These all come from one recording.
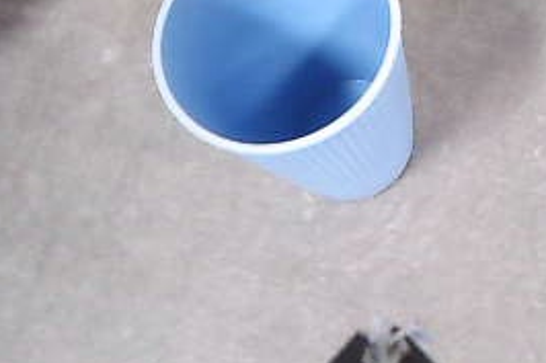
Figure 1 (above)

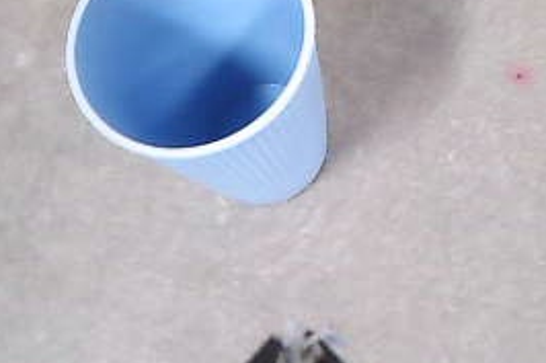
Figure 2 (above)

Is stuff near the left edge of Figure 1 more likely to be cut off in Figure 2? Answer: yes
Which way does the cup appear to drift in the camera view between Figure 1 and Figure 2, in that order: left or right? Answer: left
